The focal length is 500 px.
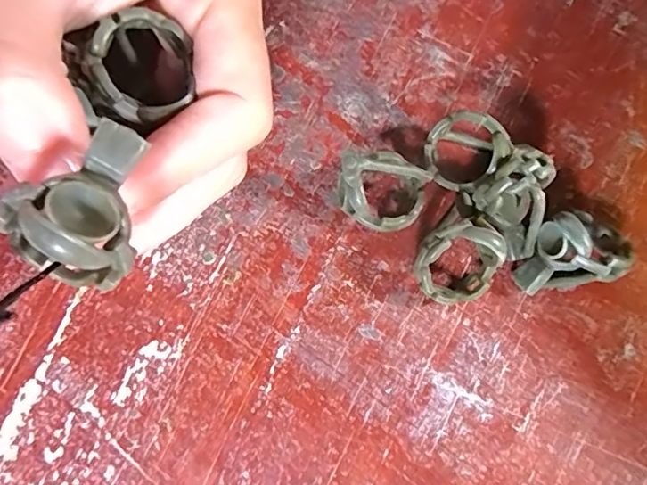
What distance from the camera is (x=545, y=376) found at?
14.9 cm

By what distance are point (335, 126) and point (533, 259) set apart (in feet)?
0.246

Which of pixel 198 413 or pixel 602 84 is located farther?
pixel 602 84

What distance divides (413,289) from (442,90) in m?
0.069

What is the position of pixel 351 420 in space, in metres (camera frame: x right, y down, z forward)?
(0.008, 0.052, 0.145)

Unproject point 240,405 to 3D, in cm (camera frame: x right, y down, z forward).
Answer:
(-2.4, 4.7, 14.5)

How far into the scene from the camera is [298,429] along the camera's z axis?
5.65 inches

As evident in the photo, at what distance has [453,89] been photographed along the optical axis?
0.554 ft

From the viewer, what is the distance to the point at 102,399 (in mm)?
144

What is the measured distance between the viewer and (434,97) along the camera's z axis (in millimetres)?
168

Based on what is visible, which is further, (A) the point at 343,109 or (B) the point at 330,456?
(A) the point at 343,109

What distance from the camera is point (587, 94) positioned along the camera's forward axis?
170 millimetres

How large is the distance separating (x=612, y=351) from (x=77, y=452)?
0.525 ft

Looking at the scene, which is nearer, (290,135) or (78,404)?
(78,404)

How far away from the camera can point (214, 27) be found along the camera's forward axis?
11.1 cm

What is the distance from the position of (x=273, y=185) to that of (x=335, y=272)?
34 mm

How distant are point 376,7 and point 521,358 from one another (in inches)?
5.02

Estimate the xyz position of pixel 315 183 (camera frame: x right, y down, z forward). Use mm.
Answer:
(-3, -19, 161)

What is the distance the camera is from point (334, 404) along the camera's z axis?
146mm

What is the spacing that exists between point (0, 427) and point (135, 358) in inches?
1.62

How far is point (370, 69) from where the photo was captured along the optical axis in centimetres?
17.0
